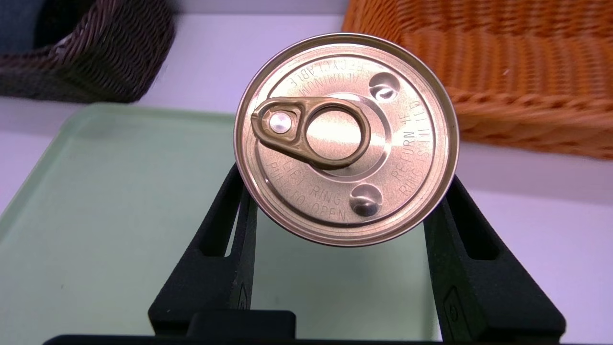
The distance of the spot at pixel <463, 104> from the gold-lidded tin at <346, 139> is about 4.8in.
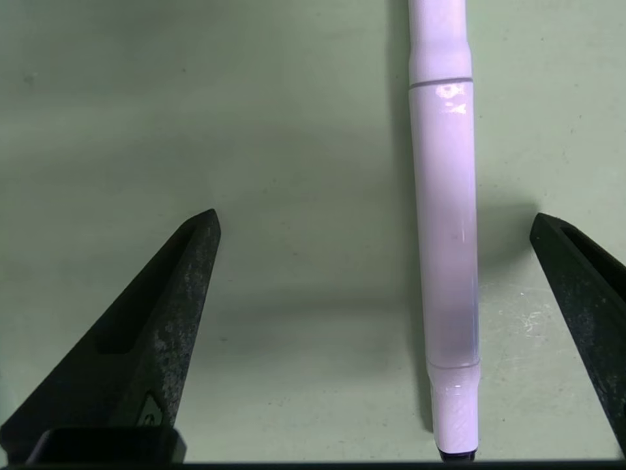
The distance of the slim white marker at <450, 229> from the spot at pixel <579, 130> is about 2.0in.
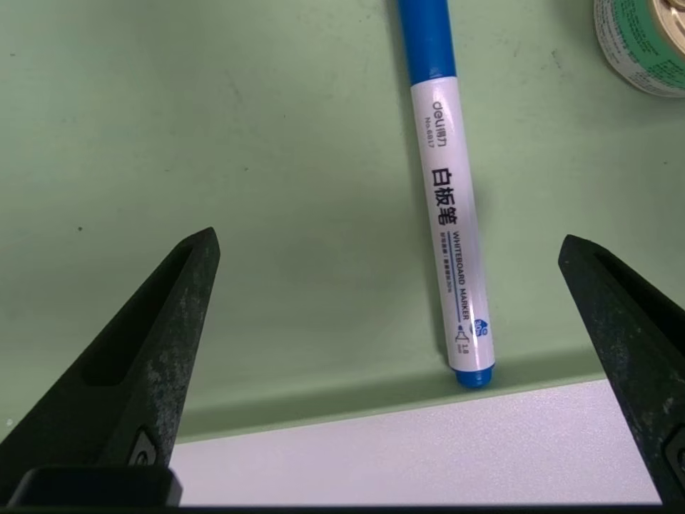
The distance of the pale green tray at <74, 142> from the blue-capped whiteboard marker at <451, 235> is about 5.5in.
